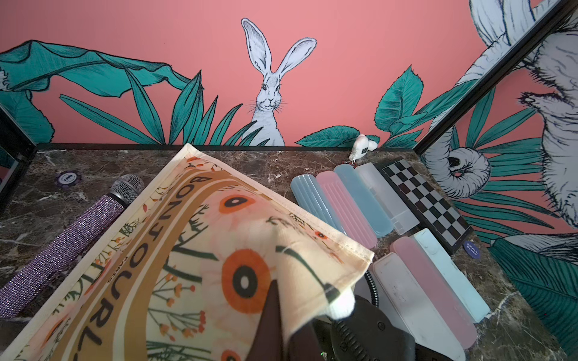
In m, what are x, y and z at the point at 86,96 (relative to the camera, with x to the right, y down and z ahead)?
(-0.400, -0.149, 0.409)

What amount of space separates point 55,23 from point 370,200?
713 millimetres

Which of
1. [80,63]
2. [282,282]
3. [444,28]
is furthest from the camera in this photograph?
[444,28]

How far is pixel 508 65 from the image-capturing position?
0.583 m

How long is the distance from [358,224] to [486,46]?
0.580m

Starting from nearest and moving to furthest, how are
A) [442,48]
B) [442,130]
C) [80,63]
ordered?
1. [80,63]
2. [442,48]
3. [442,130]

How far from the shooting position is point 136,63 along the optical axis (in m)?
0.388

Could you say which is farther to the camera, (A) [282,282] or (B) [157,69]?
(B) [157,69]

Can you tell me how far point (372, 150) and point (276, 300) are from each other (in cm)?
74.5

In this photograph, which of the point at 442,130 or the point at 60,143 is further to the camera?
the point at 442,130

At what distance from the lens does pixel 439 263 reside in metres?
0.497

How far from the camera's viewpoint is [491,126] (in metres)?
0.635

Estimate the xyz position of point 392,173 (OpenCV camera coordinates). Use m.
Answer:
(0.341, -0.004, 0.637)

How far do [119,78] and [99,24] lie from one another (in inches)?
3.43

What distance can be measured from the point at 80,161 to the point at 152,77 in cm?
23.5

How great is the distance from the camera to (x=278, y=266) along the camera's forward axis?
0.089 m

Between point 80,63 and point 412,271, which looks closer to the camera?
point 80,63

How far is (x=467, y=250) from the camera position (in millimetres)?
570

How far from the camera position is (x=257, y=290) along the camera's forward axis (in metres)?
0.101

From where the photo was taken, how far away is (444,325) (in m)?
0.420

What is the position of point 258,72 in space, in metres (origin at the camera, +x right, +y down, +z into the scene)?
(-0.059, -0.218, 0.461)

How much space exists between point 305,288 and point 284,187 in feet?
1.501

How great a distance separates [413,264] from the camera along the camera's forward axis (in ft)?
1.593
